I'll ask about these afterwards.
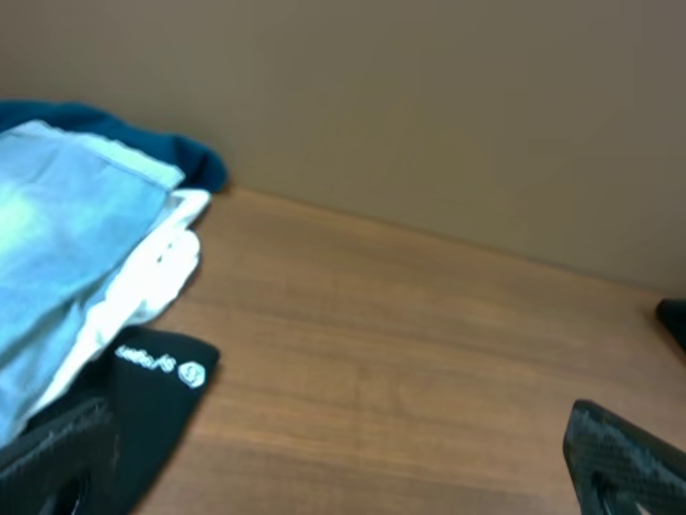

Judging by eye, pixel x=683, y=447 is 44.3 cm from the camera.
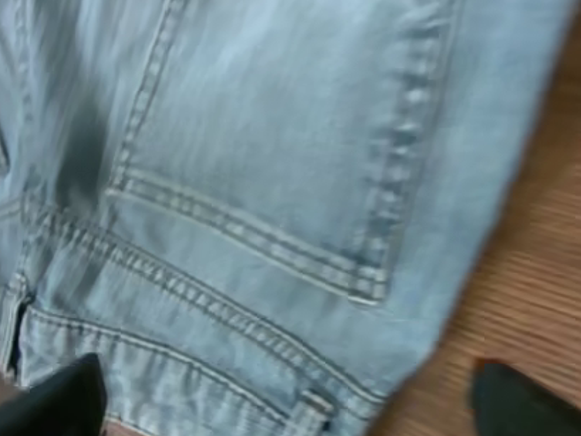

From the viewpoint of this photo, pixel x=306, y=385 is 18.2 cm away.
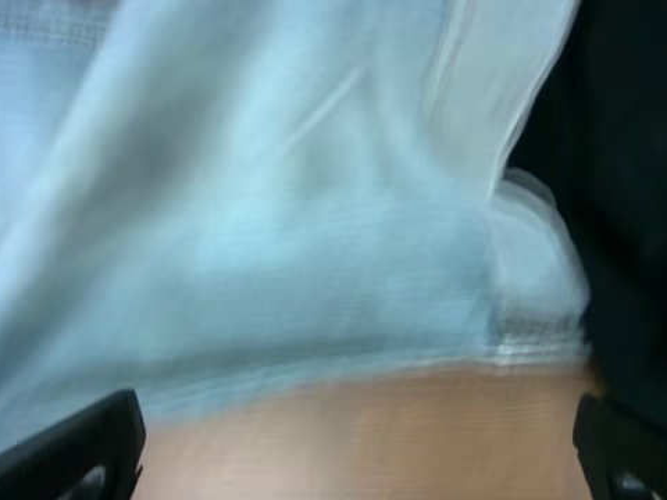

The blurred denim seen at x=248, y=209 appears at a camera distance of 20.8 cm.
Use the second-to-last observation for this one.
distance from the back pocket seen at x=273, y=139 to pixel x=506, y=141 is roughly 9.2 cm
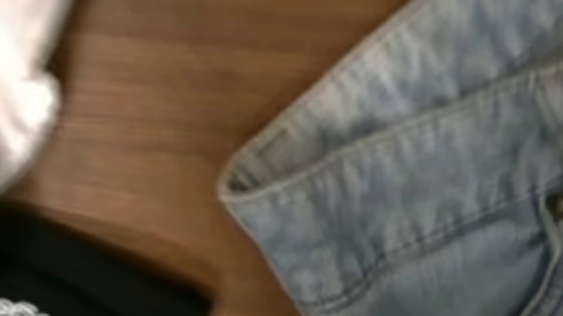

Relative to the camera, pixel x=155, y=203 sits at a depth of 21.5 cm.
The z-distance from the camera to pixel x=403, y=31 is 21.1 cm.
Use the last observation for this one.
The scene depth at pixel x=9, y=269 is 20.9 cm.
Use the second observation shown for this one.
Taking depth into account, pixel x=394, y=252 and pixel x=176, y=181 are 10.6 cm apart.
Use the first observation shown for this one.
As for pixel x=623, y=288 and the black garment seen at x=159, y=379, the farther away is pixel x=623, y=288.
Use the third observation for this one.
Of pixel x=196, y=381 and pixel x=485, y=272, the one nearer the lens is pixel x=485, y=272.
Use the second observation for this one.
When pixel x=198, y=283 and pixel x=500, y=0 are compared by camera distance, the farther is pixel x=198, y=283.
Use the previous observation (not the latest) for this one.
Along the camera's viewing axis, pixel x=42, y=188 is 23.4 cm out.
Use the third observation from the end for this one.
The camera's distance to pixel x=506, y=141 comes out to 16.2 cm.
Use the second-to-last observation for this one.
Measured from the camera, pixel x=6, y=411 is 25.6 cm away.
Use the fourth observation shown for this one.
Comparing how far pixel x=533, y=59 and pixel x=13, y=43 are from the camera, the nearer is pixel x=13, y=43.
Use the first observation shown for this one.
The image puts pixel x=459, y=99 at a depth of 54.1 cm.
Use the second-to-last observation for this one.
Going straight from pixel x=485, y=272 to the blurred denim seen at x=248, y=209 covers 10.9 cm.
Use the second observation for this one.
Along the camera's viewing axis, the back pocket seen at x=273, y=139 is 19.8 cm out.
